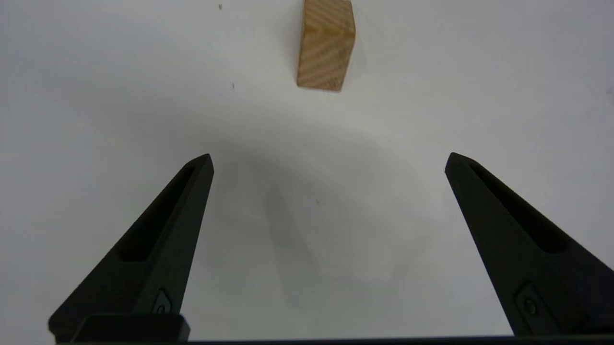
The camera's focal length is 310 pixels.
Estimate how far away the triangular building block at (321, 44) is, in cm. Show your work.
Physical size: about 2.6 cm
Edges: (300, 42), (353, 47)
Size in the image = sqrt((353 - 300)^2 + (47 - 42)^2) = 53 px
Depth = focal length * physical size / size in the image = 310 * 2.6 / 53 = 15.2 cm
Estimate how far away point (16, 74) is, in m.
0.155
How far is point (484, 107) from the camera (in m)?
0.184
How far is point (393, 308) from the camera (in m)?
0.200
